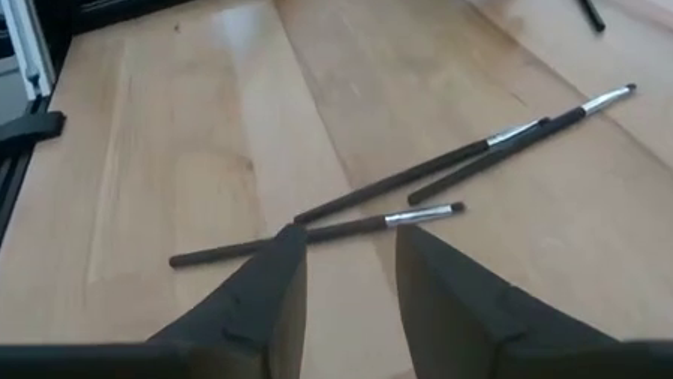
Prompt: Can you tell if the spot at 399,355 is more than 8 cm away from the camera? True or false?
Response: true

Prompt: Can you tell if the spot at 538,241 is more than 9.9 cm away from the camera? True or false?
Response: true

Prompt: Can you tell if the spot at 78,105 is more than 20 cm away from the camera? True or false?
Response: true

Prompt: Can you tell if the spot at 541,131 is more than 50 cm away from the camera? True or false?
Response: false

